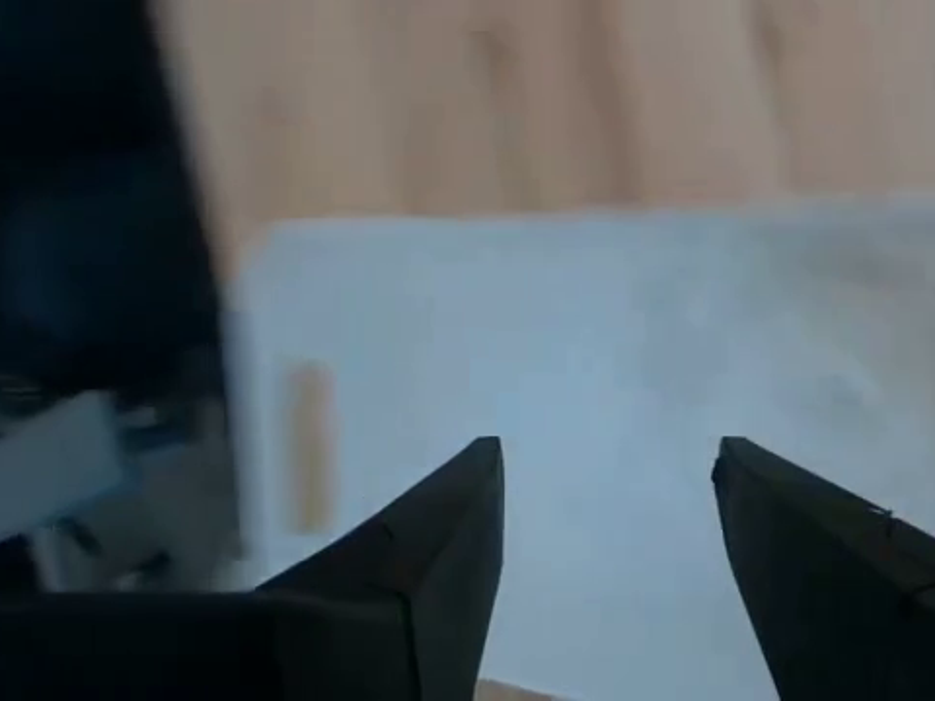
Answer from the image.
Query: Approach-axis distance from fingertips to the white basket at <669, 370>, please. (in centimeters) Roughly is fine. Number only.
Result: 10
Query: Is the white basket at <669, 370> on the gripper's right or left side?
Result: right
